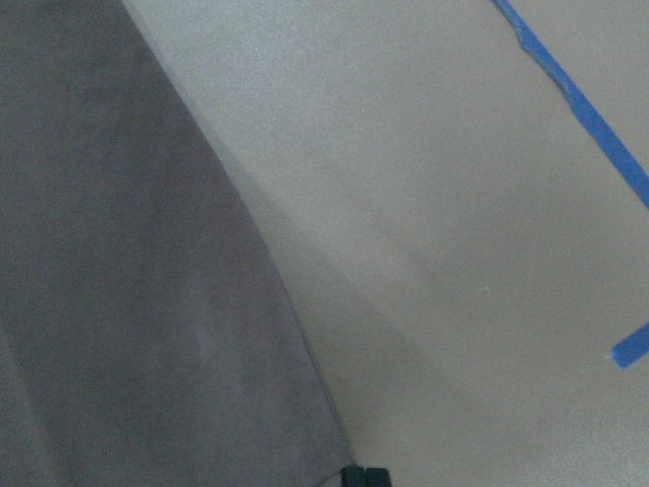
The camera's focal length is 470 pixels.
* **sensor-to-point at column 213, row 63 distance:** 23.8 centimeters.
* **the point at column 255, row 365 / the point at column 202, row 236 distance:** 6.5 centimeters.
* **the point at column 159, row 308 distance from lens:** 21.8 centimeters.
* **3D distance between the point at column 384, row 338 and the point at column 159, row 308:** 10.5 centimeters.
